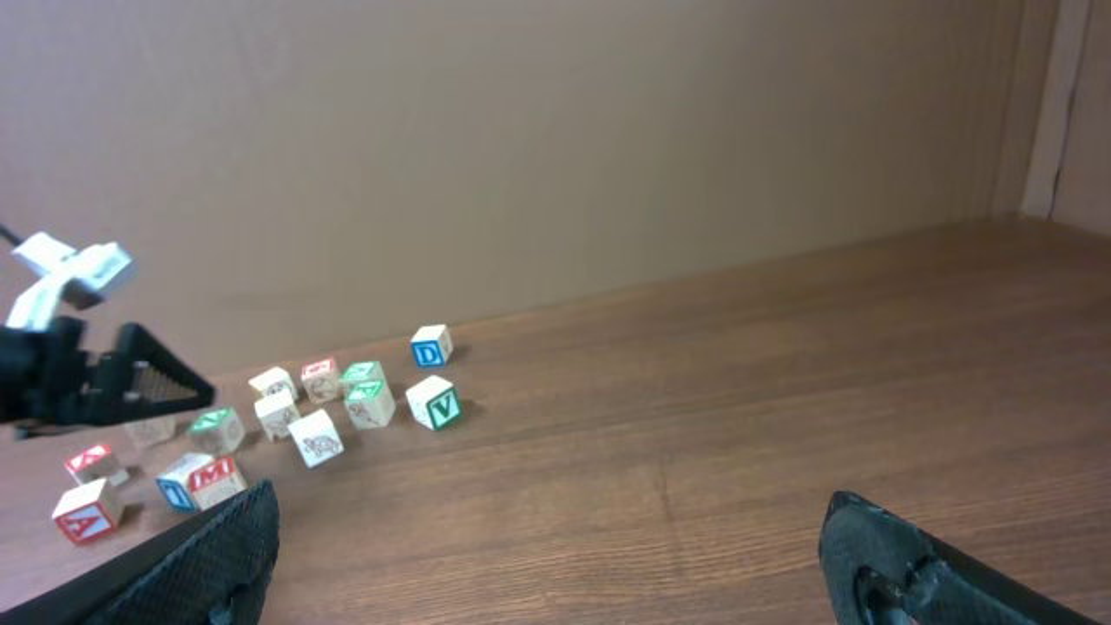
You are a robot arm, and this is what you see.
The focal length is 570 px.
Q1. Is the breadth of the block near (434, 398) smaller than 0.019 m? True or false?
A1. false

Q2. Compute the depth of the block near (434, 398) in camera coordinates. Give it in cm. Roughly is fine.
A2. 45

